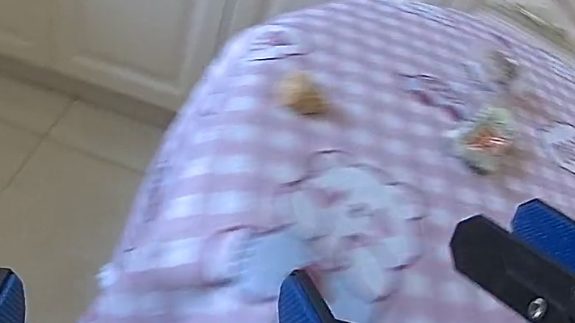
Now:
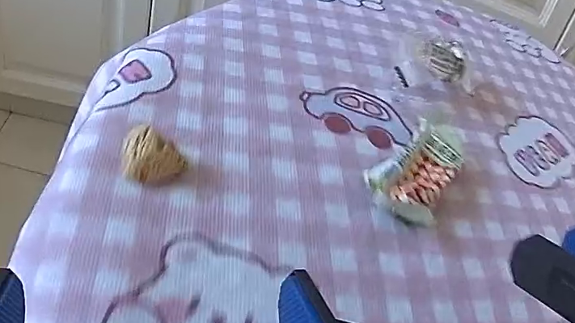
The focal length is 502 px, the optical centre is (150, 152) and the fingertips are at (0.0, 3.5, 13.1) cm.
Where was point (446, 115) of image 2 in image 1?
[501, 109]
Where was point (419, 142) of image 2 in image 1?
[482, 118]
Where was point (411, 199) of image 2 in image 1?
[480, 153]
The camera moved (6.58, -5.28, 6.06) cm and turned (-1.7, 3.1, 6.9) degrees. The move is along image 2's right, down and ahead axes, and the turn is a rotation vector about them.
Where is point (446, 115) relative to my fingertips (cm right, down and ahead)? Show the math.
Match in image 1: (501, 109)
Lens distortion: too large to triangulate
Depth ≈ 27.4 cm
Right of the camera ≈ 18.6 cm
Down from the camera ≈ -2.3 cm
From the fingertips = (right, down, depth) − fingertips = (18.6, -2.3, 27.4) − (0.0, 3.5, 13.1) = (18.6, -5.8, 14.3) cm
Between the fingers? no
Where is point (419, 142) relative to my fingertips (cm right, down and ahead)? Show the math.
Match in image 1: (482, 118)
Lens distortion: too large to triangulate
Depth ≈ 23.4 cm
Right of the camera ≈ 14.0 cm
Down from the camera ≈ -0.5 cm
From the fingertips = (right, down, depth) − fingertips = (14.0, -0.5, 23.4) − (0.0, 3.5, 13.1) = (14.0, -4.0, 10.3) cm
Between the fingers? no
